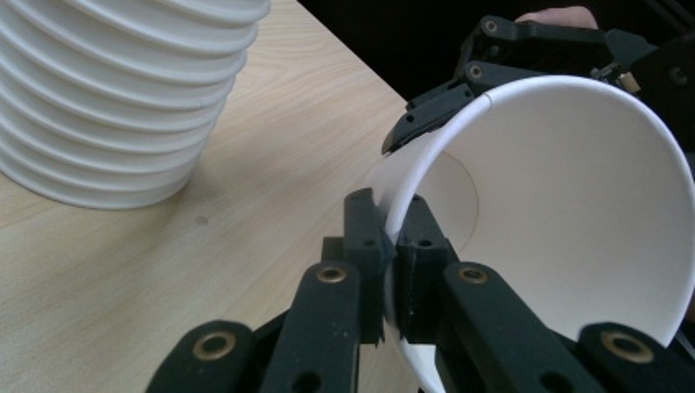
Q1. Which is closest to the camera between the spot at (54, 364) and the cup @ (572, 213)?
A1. The spot at (54, 364).

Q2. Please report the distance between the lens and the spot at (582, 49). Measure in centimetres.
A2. 15.1 cm.

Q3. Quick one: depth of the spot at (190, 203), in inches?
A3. 7.5 in.

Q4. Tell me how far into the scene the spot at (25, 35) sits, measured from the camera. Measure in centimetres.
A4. 11.0 cm.

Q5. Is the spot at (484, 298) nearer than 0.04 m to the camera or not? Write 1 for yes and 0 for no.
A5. 0

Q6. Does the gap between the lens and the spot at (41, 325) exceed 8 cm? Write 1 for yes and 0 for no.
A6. 1

